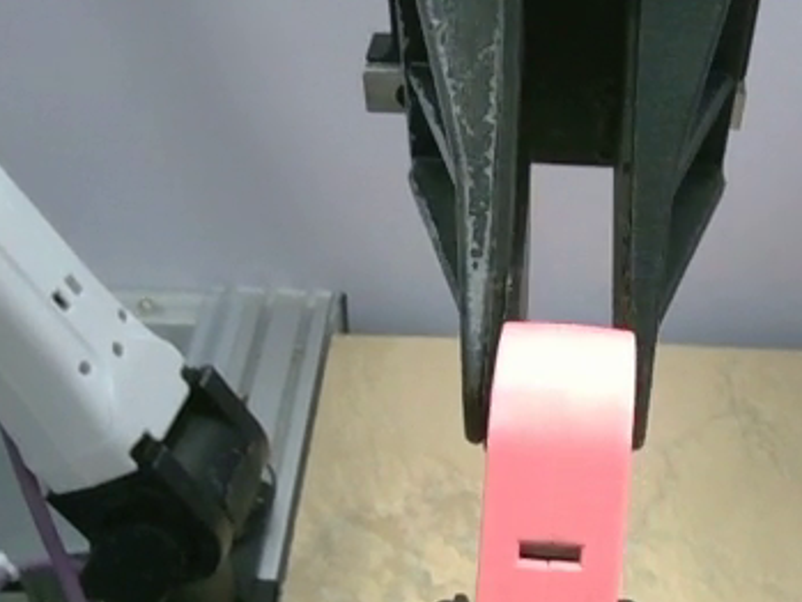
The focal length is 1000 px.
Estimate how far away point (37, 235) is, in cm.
37.3
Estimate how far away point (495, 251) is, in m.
0.154
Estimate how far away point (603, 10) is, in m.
0.185
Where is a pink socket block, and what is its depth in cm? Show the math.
Pixel: (561, 391)
Opposite edges: (479, 572), (621, 582)
Span in pixels = √((621 - 479)² + (582 - 572)²) = 142 px
Real span ≈ 1.7 cm
Depth = focal length × real span / span in pixels = 1000 × 1.7 / 142 = 12.0 cm
